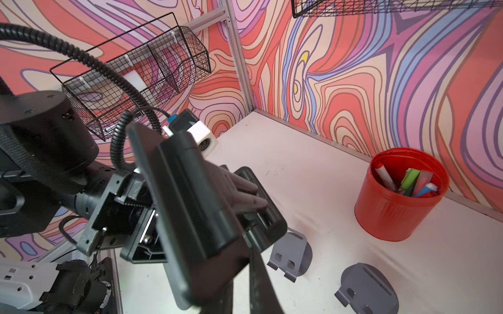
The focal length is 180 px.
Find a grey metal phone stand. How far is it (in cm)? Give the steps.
Location: (290, 247)
Edge pixels: (281, 270), (304, 236)
Apparent size = sqrt((304 - 281)**2 + (270 - 236)**2) = 41 px
Real size ~ 8.2 cm
Depth = focal length * real size / apparent size = 180 * 8.2 / 41 = 36.0 cm
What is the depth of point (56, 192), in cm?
19.9
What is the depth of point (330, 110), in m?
0.56
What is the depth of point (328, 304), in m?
0.33
